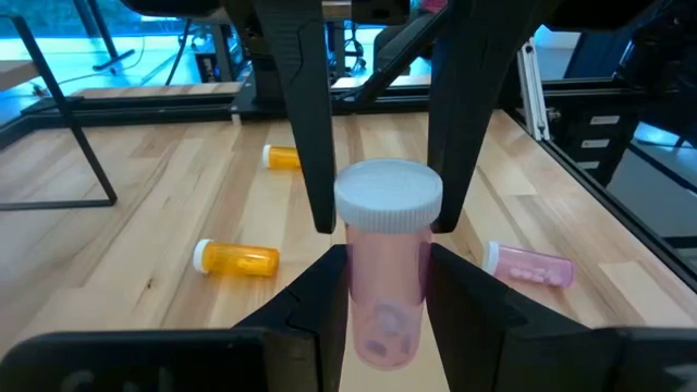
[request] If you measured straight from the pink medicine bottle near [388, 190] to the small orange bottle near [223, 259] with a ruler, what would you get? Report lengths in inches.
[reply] 9.1
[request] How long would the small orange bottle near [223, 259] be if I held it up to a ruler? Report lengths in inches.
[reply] 2.6
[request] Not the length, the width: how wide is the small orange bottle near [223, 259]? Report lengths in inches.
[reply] 0.9
